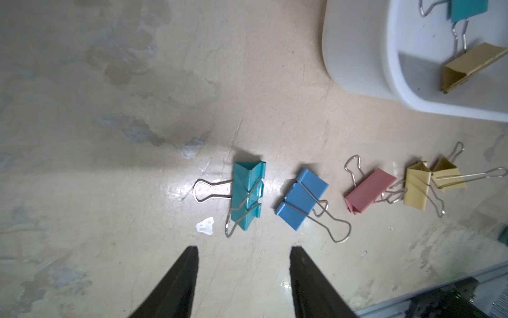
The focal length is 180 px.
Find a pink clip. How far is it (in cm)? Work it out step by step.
Pixel: (362, 197)
Edge pixels: (349, 209), (387, 173)
Size in the image = sqrt((387 - 349)^2 + (209 - 173)^2) = 52 px
Actual size ≈ 5.4 cm
Distance from the camera = focal length * actual size / size in the image = 180 * 5.4 / 52 = 18.7 cm
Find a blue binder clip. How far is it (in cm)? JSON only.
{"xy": [309, 188], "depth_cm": 16.2}
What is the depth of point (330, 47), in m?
0.123
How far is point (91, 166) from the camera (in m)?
0.117
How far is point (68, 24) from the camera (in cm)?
9.6
